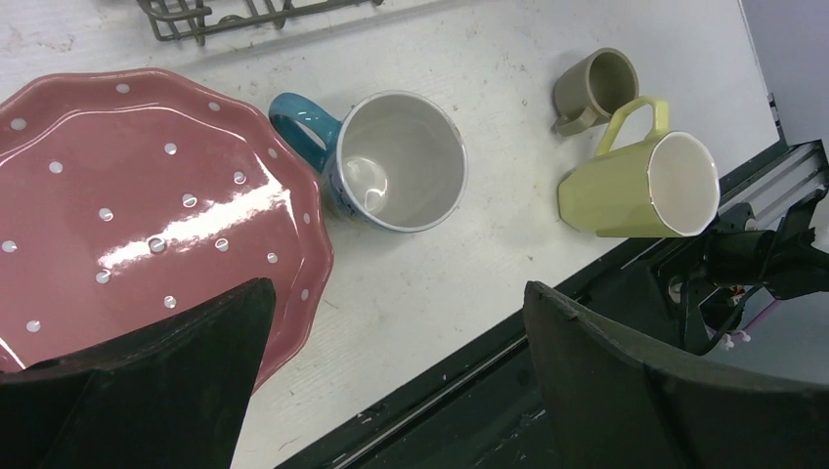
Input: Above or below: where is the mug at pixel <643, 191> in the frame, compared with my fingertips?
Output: Above.
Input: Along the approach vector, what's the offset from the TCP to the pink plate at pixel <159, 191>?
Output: 9.0 cm.
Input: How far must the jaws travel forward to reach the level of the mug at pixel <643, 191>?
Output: 15.0 cm.
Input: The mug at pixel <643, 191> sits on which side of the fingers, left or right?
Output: Right.
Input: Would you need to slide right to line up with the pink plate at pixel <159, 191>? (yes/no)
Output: No.
